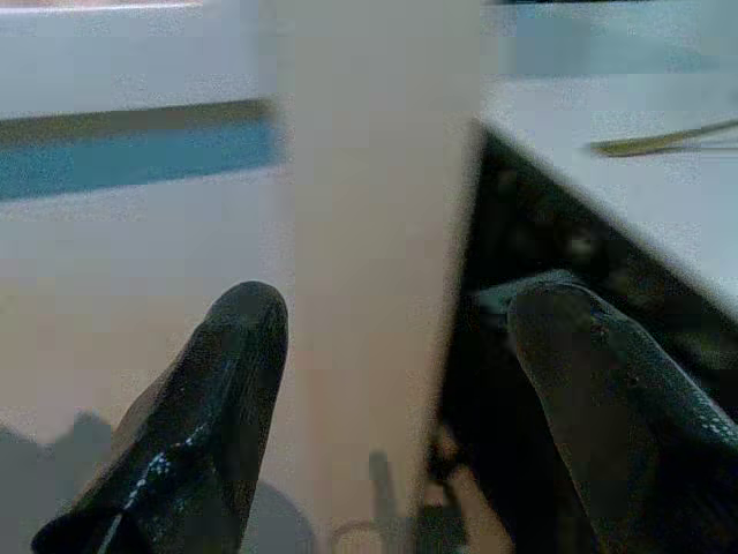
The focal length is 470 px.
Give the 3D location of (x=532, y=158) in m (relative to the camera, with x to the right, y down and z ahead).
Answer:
(0.105, -0.071, 0.291)

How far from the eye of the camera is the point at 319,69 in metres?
0.200

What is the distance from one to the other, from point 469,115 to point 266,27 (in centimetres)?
10.5

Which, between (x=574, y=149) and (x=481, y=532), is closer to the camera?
(x=574, y=149)

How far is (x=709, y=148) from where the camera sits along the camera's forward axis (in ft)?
0.961

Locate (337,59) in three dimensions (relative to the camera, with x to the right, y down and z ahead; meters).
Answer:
(-0.012, -0.091, 0.199)

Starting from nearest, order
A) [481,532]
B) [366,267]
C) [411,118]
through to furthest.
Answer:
1. [411,118]
2. [366,267]
3. [481,532]

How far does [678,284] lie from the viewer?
210 millimetres

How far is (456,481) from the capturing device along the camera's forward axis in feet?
2.933

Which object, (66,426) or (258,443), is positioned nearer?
(258,443)

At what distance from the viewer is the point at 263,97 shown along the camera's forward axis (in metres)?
0.201

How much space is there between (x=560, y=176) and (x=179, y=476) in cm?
26.7

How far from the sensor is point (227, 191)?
231 millimetres

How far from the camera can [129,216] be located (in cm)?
22.7

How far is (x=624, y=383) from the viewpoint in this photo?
67mm

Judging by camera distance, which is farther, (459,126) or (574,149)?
(574,149)

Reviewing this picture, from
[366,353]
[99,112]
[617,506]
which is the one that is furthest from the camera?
[366,353]

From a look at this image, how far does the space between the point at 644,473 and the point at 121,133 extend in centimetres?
21.8

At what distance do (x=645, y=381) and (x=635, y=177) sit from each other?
238mm

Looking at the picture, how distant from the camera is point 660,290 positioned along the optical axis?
224 millimetres

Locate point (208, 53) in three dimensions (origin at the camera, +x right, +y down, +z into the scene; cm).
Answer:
(-6.3, -8.7, 18.4)

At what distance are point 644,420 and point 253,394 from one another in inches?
2.25
